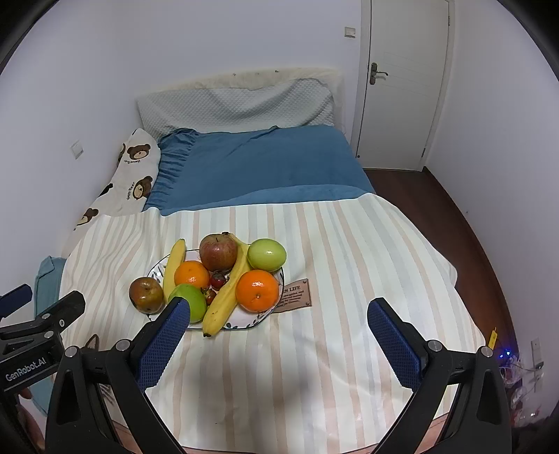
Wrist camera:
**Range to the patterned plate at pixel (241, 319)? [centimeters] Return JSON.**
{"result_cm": 30.3}

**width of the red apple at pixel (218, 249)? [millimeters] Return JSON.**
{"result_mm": 60}

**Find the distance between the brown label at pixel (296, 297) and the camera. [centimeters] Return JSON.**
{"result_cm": 30.8}

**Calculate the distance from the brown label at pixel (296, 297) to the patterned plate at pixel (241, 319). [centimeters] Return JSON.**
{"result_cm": 8.8}

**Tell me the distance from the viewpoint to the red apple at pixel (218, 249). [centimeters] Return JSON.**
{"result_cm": 32.1}

